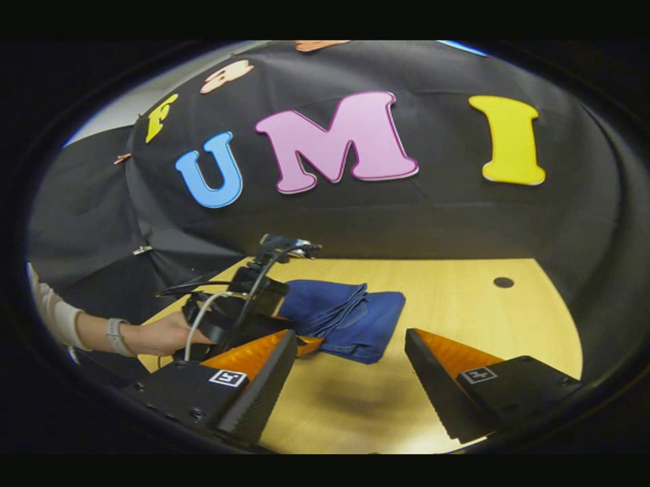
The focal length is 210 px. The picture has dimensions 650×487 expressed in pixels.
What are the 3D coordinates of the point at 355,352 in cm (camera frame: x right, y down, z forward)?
(5.0, 21.5, 30.9)

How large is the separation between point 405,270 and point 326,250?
0.284 metres

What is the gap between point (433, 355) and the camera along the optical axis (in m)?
0.087

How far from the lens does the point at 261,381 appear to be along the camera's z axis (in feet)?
0.235

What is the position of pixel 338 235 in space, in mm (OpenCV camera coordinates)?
(42, -28, 657)

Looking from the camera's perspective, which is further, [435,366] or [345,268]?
[345,268]

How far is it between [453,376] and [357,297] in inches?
16.11

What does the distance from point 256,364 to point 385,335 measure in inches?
12.05

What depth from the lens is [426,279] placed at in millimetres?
515

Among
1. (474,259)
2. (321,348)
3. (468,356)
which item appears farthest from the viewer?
(474,259)

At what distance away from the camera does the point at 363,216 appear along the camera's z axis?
57.8 cm

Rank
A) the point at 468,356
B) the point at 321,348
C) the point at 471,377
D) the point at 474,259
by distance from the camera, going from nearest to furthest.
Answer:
the point at 471,377
the point at 468,356
the point at 321,348
the point at 474,259

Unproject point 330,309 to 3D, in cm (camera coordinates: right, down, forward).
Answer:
(1.1, 16.6, 43.9)

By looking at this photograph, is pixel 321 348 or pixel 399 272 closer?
pixel 321 348

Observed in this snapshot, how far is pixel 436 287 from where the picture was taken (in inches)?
18.36

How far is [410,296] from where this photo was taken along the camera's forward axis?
46.0cm

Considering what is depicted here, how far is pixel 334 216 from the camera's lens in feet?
1.999

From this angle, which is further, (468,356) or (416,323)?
(416,323)

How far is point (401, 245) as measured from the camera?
0.604 m

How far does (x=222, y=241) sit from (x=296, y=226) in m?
0.461

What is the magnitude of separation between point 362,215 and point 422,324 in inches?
14.44

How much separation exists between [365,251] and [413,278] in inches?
7.71

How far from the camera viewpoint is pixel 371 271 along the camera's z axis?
619 mm
